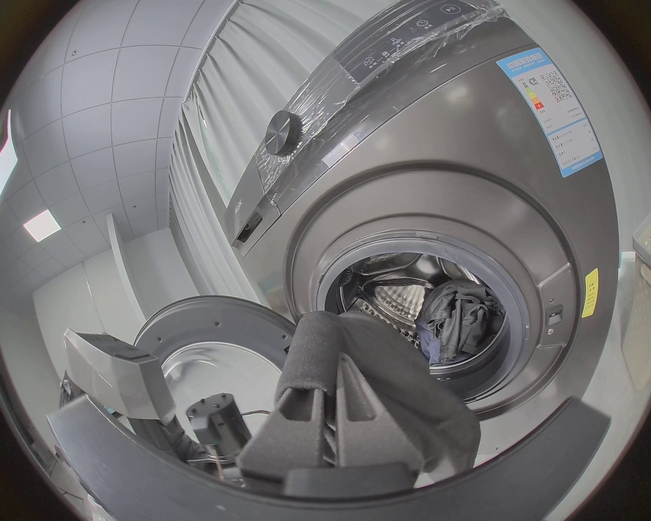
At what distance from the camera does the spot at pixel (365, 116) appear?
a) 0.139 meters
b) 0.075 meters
a
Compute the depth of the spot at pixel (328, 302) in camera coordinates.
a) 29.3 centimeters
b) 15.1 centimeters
a
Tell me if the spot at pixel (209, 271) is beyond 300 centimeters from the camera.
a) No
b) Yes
a
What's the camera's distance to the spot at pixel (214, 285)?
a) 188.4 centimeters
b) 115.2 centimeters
a
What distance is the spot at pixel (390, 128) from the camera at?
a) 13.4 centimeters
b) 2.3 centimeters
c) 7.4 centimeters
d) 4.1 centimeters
a
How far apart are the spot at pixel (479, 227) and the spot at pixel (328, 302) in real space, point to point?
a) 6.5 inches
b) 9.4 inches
b
